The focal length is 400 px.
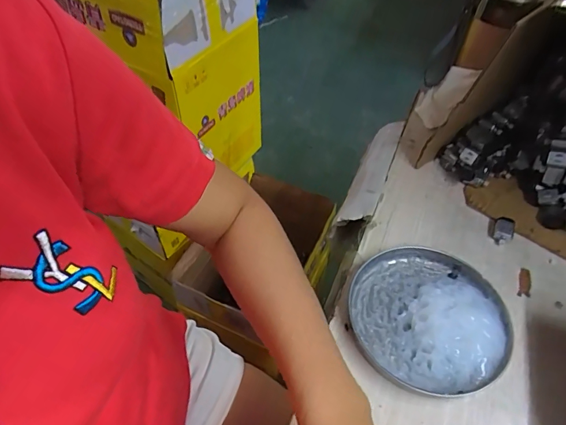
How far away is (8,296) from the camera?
19.3cm

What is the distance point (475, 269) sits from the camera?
40.6 centimetres

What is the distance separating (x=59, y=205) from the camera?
0.203 meters

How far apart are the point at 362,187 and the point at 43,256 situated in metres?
0.376

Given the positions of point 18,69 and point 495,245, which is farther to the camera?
point 495,245

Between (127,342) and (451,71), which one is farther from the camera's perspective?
(451,71)

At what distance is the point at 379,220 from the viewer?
1.513 ft

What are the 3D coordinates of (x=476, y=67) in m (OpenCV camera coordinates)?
(0.226, -0.169, 0.471)

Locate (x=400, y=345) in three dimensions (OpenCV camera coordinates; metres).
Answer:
(0.108, 0.122, 0.369)

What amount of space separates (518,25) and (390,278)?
9.96 inches

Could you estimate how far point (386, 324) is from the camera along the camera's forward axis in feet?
1.259

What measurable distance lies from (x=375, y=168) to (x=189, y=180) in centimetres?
31.8

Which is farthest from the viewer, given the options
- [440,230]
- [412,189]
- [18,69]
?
[412,189]

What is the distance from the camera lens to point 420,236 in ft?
1.436

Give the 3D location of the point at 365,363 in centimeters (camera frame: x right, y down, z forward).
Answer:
(7.4, 13.5, 36.0)

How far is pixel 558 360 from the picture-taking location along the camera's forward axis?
14.27 inches

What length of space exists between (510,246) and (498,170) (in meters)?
0.101

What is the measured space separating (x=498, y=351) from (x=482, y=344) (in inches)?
0.60

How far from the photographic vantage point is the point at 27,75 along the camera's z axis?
0.182 metres

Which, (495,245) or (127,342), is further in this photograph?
(495,245)

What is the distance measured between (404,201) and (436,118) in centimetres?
15.9

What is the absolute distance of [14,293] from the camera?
195 millimetres

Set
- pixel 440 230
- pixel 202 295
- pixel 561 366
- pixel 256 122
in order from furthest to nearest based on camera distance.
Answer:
pixel 256 122 → pixel 202 295 → pixel 440 230 → pixel 561 366
